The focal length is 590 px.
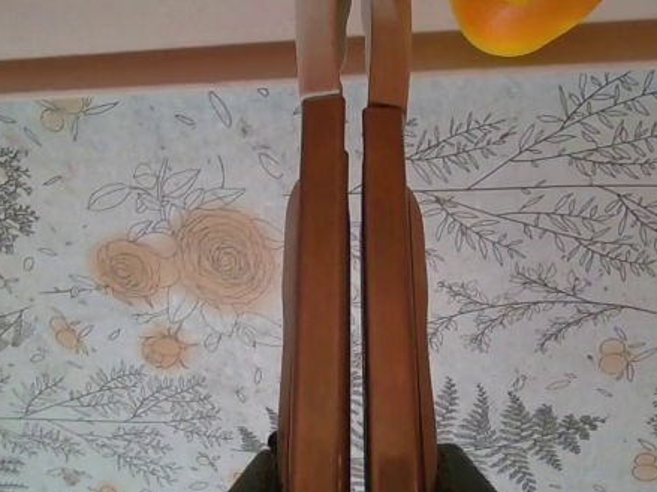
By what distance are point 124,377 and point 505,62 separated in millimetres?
203

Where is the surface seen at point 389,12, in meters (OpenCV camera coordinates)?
(0.011, -0.040, 0.101)

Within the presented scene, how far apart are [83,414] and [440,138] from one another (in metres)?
0.211

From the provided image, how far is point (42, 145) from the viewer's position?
8.51 inches

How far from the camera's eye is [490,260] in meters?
0.205

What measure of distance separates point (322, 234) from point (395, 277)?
1.3 centimetres

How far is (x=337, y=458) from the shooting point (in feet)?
0.250

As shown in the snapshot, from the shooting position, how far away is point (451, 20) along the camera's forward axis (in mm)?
171

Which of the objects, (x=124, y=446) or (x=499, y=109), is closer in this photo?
(x=499, y=109)

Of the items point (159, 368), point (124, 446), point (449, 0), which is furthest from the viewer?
point (124, 446)

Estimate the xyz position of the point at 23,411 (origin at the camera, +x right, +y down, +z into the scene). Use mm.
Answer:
(-150, 82, 283)

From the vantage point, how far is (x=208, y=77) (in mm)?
186

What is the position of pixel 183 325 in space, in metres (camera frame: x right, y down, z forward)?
(-0.060, 0.033, 0.242)

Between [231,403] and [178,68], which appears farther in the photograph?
[231,403]

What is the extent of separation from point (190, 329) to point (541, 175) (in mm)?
148

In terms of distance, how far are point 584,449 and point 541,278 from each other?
3.33 inches

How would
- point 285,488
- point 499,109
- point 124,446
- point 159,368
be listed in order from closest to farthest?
point 285,488 < point 499,109 < point 159,368 < point 124,446

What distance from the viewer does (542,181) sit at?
189mm

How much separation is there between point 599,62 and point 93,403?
0.816 ft

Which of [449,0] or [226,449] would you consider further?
[226,449]

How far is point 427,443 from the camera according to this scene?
0.079 m

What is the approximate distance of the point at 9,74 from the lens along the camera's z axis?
0.202 m

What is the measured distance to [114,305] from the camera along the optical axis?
24.4cm
